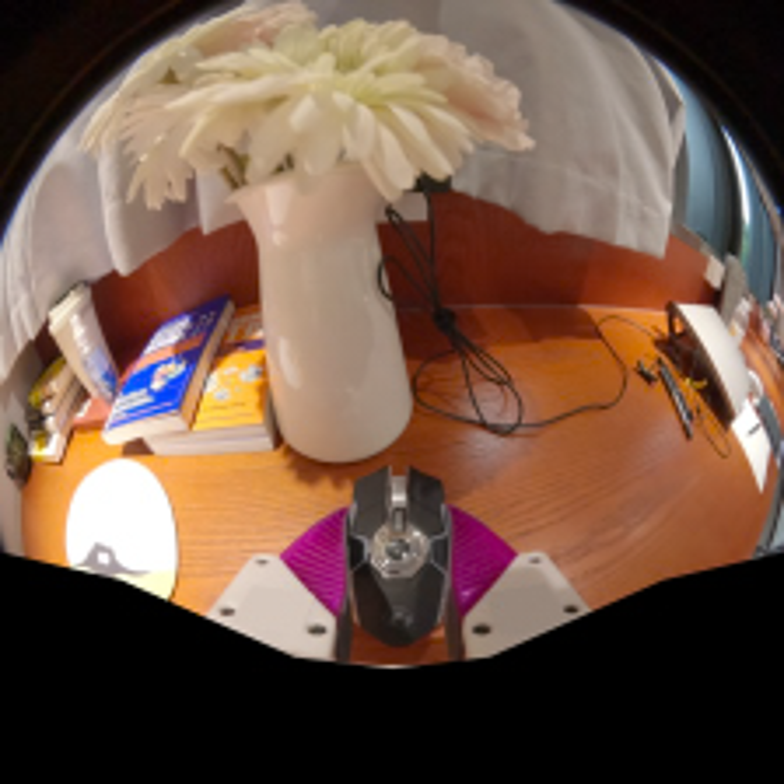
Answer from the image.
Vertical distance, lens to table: 23 centimeters
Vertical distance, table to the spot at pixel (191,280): 10 centimeters
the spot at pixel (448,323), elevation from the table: 9 centimeters
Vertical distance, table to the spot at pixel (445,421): 0 centimeters
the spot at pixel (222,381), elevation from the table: 4 centimeters
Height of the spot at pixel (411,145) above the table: 23 centimeters
